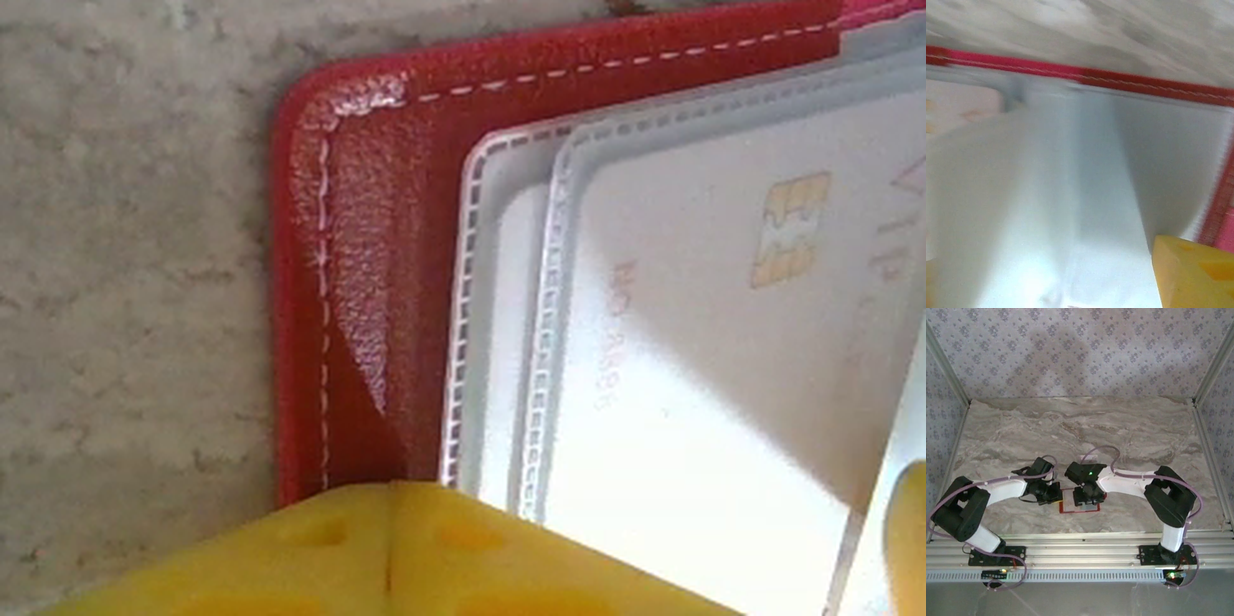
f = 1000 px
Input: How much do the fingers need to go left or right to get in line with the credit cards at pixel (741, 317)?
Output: right by 0.038 meters
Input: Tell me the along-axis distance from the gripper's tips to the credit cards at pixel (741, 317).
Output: 0.020 meters
